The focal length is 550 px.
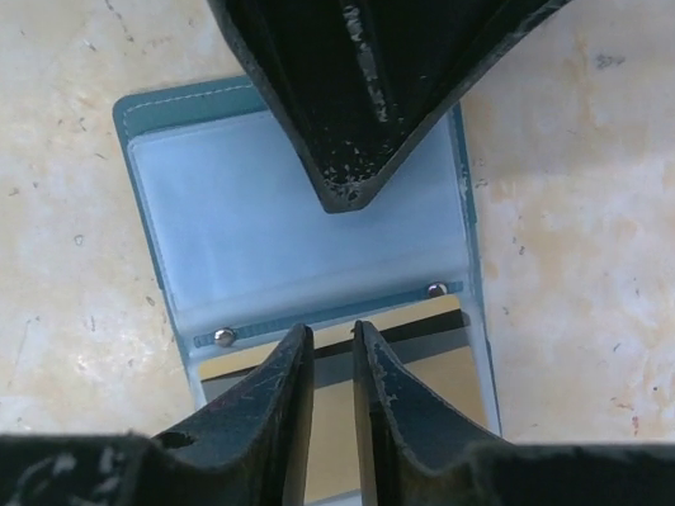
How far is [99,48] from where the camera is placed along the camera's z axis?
0.16 m

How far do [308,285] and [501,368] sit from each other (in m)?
0.08

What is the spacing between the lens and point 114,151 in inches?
6.56

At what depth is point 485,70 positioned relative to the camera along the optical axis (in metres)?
0.11

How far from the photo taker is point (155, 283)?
17.6 cm

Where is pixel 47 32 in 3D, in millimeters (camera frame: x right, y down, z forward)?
(-83, -63, 158)

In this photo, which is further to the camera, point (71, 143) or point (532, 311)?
point (532, 311)

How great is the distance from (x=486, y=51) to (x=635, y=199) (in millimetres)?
112

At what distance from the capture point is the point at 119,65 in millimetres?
162

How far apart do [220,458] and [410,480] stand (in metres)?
0.03

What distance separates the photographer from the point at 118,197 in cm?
16.9

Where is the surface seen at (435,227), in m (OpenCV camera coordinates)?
(0.032, -0.008, 0.178)

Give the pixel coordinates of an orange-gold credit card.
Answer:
[439,381]

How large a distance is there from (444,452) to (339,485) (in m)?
0.12

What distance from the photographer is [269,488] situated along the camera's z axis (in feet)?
0.20

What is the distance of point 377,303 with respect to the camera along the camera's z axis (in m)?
0.18

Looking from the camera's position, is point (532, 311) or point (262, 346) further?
point (532, 311)

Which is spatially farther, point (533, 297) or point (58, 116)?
point (533, 297)
